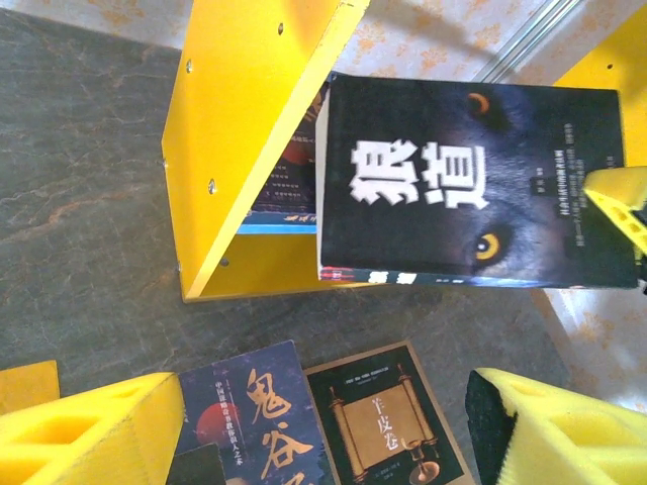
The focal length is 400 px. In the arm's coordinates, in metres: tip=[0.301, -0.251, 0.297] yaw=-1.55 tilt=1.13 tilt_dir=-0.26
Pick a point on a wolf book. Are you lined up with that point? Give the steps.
Wolf book: at (450, 182)
Spot straight below the gripper: (144, 474)
Offset right in the picture ≈ 0.125 m
Offset up in the picture ≈ 0.161 m
Picture right, in the arm's axes = (cos(yaw), sin(yaw)) = (cos(-1.55), sin(-1.55)) = (0.021, -1.000)
Picture up, in the arm's axes = (-sin(yaw), cos(yaw)) = (1.000, 0.021)
Move = offset right × picture right + offset up × picture up = 0.125 × (0.021, -1.000) + 0.161 × (1.000, 0.021) = (0.164, -0.122) m
Target = tip + move = (0.301, -0.251) + (0.164, -0.122) = (0.465, -0.373) m
Length of the move = √(0.164² + (-0.122)²) = 0.204 m
Lined up (within 0.02 m)? 0.204 ≥ 0.02, so no
